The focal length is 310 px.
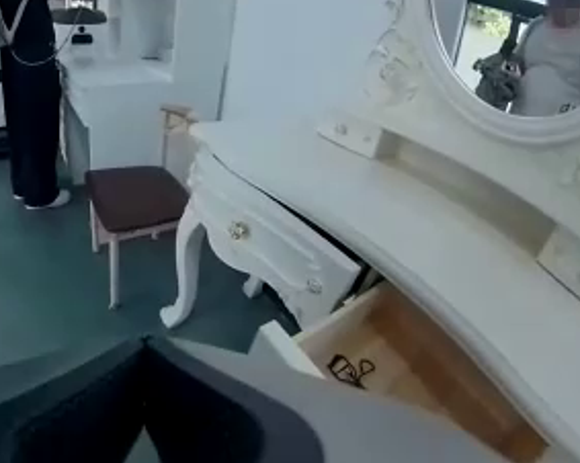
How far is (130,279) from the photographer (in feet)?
3.98

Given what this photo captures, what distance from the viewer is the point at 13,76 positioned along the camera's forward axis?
86.3 centimetres

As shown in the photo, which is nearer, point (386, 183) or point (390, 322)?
point (390, 322)

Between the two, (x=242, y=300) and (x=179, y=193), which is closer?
(x=179, y=193)

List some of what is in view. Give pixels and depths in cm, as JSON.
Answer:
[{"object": "open drawer", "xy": [406, 371], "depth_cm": 47.1}]

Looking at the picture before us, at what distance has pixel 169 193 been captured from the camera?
1056mm

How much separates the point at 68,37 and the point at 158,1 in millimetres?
843

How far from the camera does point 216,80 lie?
1.24 m

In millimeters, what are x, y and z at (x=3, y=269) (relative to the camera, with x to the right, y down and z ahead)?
(-1196, 213, 948)

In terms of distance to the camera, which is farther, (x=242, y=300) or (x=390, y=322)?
(x=242, y=300)

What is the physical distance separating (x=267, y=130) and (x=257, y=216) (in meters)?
0.31

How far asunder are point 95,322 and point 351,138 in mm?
1057

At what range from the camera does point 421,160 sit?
0.79m

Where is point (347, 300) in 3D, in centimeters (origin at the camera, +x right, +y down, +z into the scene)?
(8.6, 9.9, 48.5)

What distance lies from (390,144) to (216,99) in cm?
84.7

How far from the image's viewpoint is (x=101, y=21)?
165.8 cm

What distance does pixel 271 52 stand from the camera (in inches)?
41.29

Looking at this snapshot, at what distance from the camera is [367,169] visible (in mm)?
712
